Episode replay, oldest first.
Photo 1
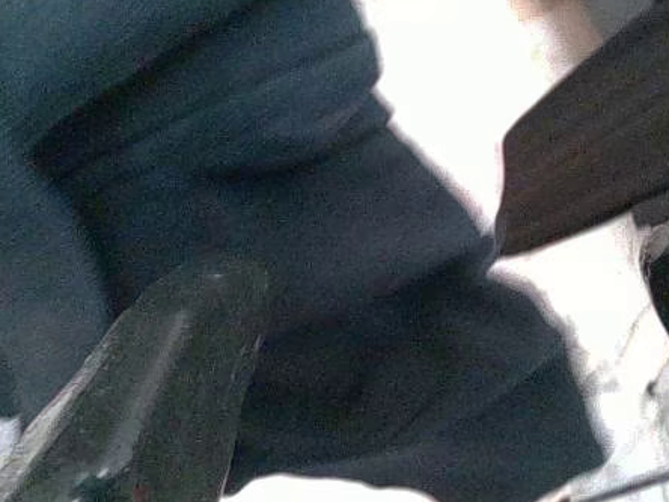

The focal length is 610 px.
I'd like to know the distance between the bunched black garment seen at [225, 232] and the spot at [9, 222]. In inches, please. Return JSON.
{"value_in": 1.4}

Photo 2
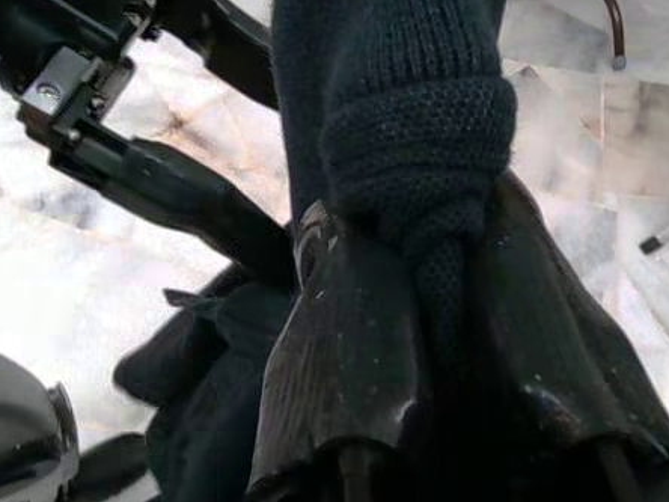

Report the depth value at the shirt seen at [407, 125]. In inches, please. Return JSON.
{"value_in": 2.6}

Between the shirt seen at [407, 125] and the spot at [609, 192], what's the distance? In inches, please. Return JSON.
{"value_in": 46.1}

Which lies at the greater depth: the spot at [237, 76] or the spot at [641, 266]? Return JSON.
{"value": "spot at [641, 266]"}

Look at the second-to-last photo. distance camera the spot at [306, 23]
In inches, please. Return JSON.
{"value_in": 4.0}

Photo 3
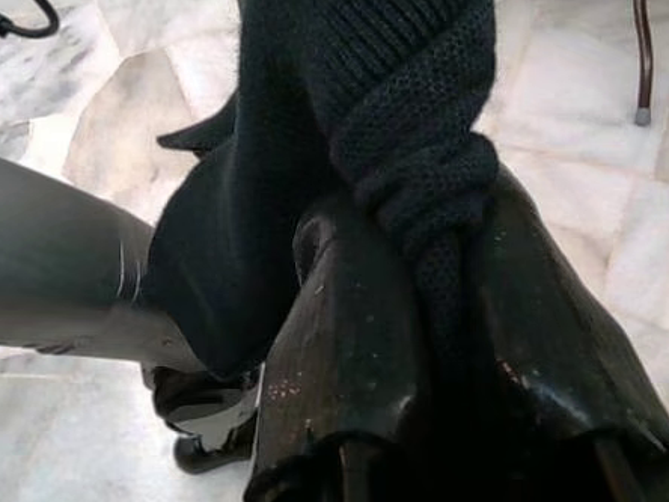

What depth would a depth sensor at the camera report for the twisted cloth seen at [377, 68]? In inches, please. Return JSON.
{"value_in": 2.6}

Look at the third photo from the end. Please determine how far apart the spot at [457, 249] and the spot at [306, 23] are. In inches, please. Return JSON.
{"value_in": 2.1}

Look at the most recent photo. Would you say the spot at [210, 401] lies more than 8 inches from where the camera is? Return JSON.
{"value": true}

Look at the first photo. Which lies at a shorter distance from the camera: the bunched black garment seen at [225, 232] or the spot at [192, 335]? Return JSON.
{"value": "spot at [192, 335]"}

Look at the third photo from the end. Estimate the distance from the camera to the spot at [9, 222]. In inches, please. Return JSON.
{"value_in": 3.6}

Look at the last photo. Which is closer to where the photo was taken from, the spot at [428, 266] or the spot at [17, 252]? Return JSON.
{"value": "spot at [428, 266]"}

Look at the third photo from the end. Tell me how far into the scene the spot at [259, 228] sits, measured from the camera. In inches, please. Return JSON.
{"value_in": 4.5}

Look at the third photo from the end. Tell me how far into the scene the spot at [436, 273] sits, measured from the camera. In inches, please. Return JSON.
{"value_in": 5.0}

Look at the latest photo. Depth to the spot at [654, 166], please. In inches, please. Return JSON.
{"value_in": 40.0}

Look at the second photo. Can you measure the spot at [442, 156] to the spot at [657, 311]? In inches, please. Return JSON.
{"value_in": 43.1}

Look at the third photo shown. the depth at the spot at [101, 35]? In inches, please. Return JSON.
{"value_in": 48.3}

